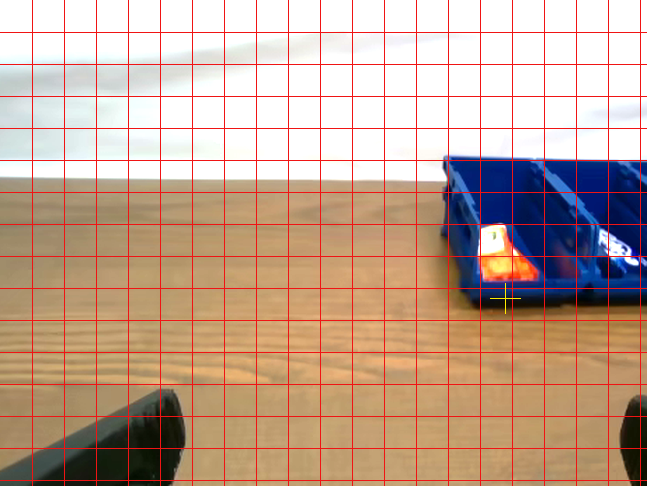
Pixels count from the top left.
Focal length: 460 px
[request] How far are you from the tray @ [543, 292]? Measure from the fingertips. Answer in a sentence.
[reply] Distance is 11.9 in.
